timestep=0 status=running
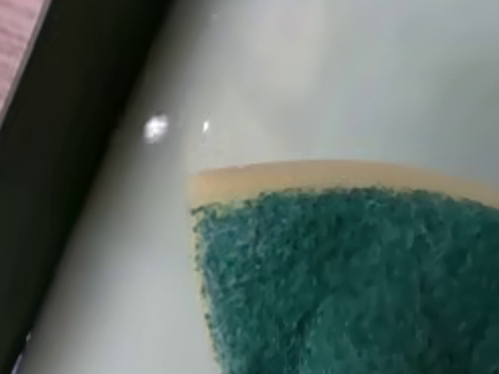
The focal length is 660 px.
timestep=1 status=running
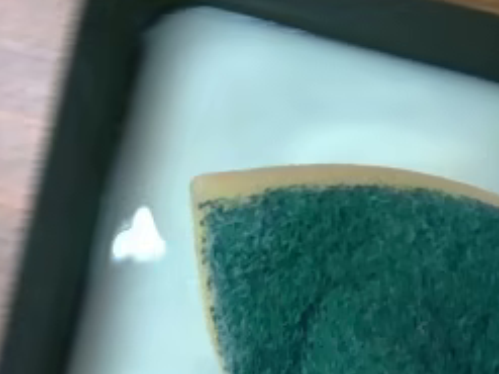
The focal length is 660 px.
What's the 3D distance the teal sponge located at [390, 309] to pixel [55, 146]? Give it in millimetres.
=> 137mm or so.
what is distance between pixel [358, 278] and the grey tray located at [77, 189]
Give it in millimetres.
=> About 144mm.
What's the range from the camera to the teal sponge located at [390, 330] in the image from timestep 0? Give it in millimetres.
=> It's 90mm away.
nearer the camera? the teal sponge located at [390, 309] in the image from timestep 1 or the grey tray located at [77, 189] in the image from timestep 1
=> The teal sponge is in front.
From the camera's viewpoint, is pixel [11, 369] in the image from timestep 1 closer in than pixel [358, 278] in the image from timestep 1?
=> nope
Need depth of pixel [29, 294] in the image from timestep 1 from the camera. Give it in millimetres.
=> Its depth is about 201mm.
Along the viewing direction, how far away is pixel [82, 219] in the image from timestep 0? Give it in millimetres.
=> Close to 177mm.
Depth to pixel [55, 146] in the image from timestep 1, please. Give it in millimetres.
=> Close to 202mm.
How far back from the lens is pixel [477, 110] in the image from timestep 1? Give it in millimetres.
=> Approximately 223mm.
